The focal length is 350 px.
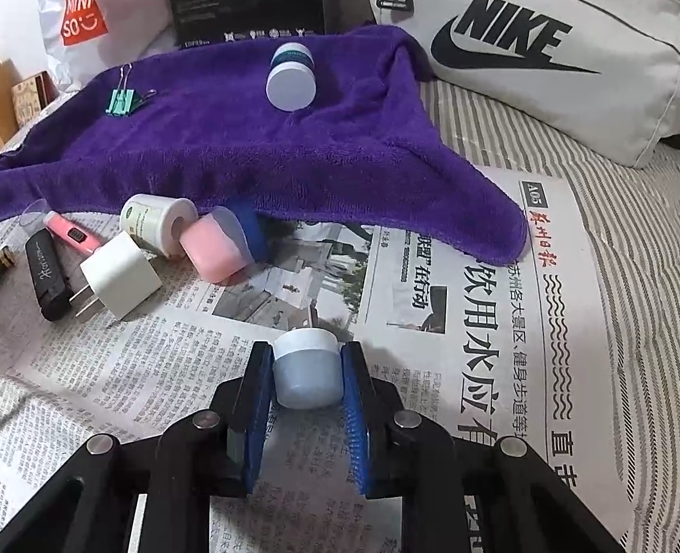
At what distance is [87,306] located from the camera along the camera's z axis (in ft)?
0.409

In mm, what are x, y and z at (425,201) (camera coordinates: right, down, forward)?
(38, -33, 151)

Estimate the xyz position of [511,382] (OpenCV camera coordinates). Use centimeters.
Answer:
(6.6, 4.1, 12.0)

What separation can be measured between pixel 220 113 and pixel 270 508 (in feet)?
0.859

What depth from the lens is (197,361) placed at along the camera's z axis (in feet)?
0.420

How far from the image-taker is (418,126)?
6.38 inches

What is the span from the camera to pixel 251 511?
0.091 meters

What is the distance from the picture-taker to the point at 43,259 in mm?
149

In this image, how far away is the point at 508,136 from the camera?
0.228 meters

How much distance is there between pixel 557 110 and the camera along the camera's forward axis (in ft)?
0.726

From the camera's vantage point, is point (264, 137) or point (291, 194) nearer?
point (291, 194)

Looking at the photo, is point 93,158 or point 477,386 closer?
point 477,386

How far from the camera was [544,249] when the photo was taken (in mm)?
153

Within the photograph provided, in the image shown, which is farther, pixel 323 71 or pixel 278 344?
pixel 323 71

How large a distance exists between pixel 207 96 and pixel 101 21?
9.18 inches

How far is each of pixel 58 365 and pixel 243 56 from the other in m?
0.305

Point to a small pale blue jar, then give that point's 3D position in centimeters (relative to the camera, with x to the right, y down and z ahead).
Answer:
(306, 375), at (-1.0, 3.1, 10.5)

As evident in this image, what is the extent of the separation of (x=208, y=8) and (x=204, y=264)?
399mm
